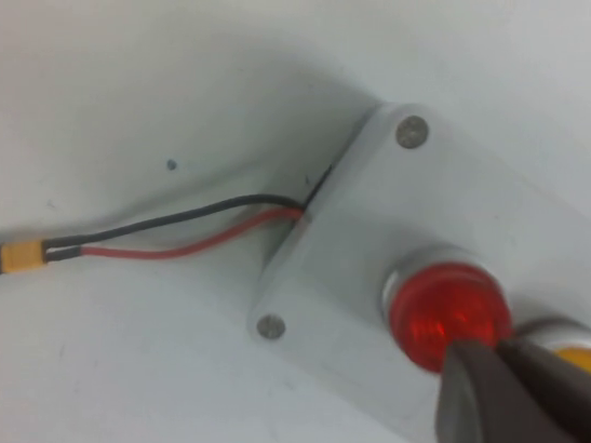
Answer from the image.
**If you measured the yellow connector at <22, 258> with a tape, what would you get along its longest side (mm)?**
about 16 millimetres

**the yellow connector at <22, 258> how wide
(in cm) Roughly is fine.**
about 1 centimetre

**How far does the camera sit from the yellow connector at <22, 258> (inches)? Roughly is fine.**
about 9 inches

